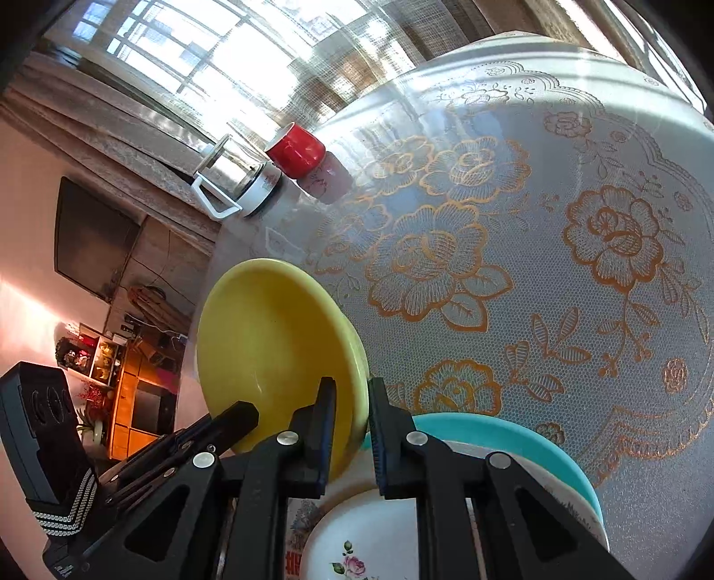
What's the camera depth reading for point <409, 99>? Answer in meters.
0.367

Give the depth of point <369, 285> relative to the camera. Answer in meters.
0.241

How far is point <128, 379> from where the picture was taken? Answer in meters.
1.897

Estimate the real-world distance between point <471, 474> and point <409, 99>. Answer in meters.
0.522

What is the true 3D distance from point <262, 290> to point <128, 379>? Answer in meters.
2.777

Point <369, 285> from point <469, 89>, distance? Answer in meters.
0.350

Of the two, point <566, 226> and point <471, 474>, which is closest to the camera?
point <471, 474>

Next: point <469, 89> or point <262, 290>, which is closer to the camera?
point <262, 290>

